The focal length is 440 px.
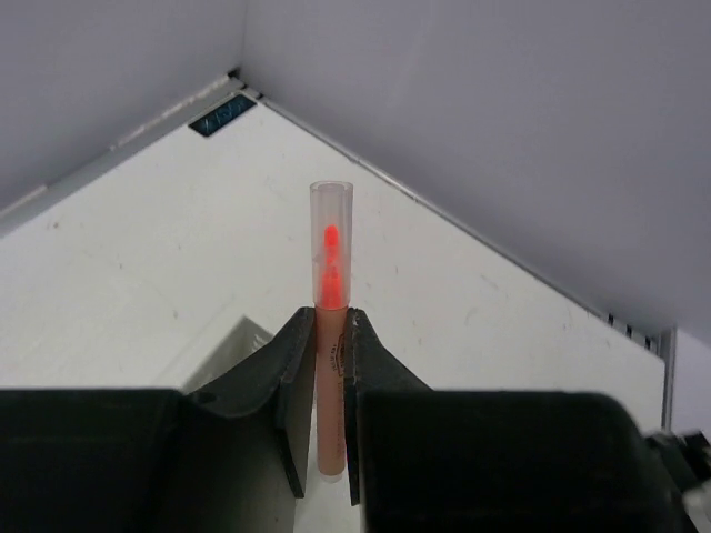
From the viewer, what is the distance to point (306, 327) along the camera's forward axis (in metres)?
0.124

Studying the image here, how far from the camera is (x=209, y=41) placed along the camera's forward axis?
57.8 centimetres

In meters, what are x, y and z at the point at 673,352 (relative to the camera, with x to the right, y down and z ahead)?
(0.440, 0.110, 0.581)

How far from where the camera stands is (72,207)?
455 millimetres

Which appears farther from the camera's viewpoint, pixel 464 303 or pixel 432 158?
pixel 432 158

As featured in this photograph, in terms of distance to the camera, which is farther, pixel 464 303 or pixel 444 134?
pixel 444 134

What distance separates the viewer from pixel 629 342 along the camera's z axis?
572 mm

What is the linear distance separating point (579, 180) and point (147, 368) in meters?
0.530

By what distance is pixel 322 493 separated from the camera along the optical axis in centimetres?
37.2

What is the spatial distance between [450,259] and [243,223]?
0.859 ft

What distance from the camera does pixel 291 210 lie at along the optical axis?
53.4 centimetres

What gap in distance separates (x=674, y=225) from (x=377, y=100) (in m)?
0.405

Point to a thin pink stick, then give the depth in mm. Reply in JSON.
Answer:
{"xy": [331, 250], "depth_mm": 135}

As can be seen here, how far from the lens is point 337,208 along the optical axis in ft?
0.437

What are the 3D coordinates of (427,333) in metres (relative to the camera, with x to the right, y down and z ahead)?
(0.090, 0.071, 0.491)

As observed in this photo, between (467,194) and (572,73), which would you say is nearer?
(572,73)

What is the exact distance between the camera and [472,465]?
3.1 centimetres

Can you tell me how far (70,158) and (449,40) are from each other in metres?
0.452
